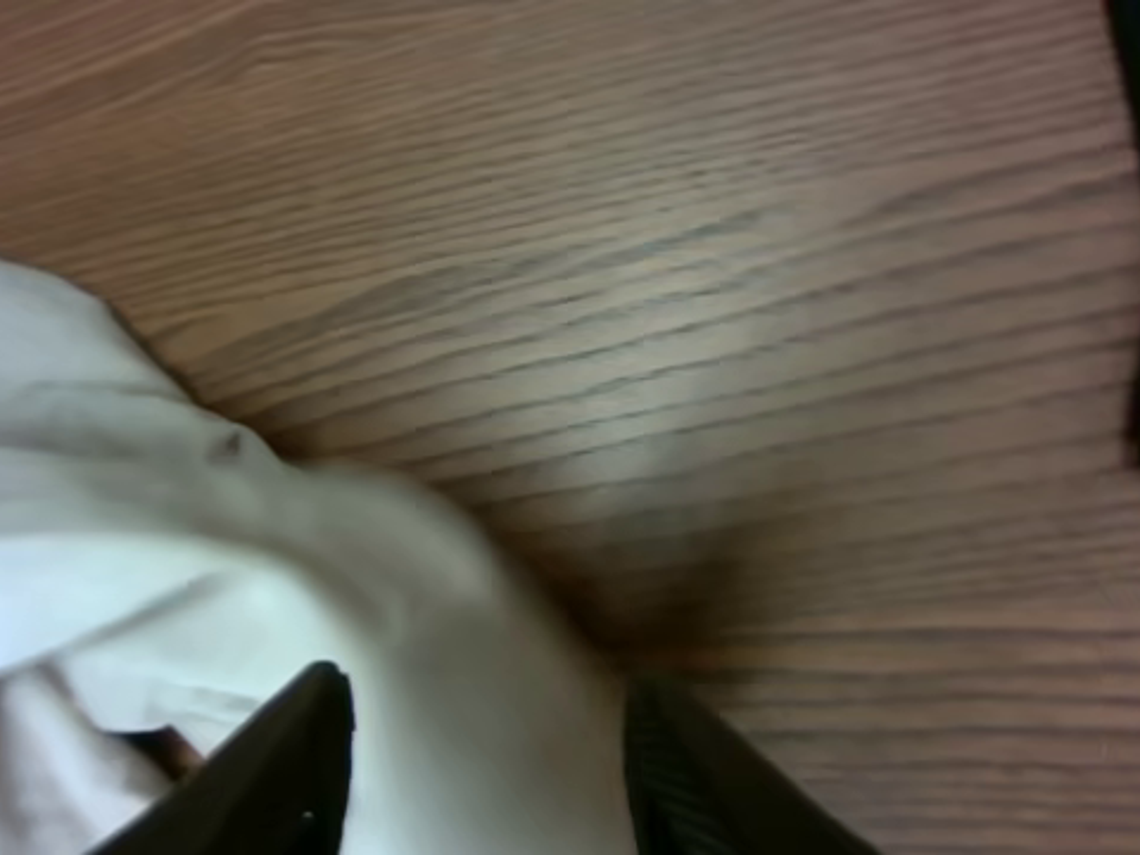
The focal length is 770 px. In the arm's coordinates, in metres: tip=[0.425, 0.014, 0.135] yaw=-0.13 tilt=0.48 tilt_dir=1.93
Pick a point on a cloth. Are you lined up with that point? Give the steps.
Cloth: pixel (46, 568)
Where the gripper would land: (597, 534)
Error right in the image ≈ -0.159 m
Error up in the image ≈ -0.011 m
Image right, in the arm's axes = (cos(yaw), sin(yaw)) = (cos(-0.13), sin(-0.13)) = (0.992, -0.130)
Image up, in the arm's axes = (-sin(yaw), cos(yaw)) = (0.130, 0.992)
Move = error right · image right + error up · image up = -0.159 · (0.992, -0.130) + (-0.011) · (0.130, 0.992) = (-0.159, 0.010) m
New position = tip + move = (0.425, 0.014) + (-0.159, 0.010) = (0.266, 0.024) m
Length of the move = √((-0.159)² + 0.010²) = 0.159 m
Lined up (within 0.02 m)? 0.159 ≥ 0.02, so no
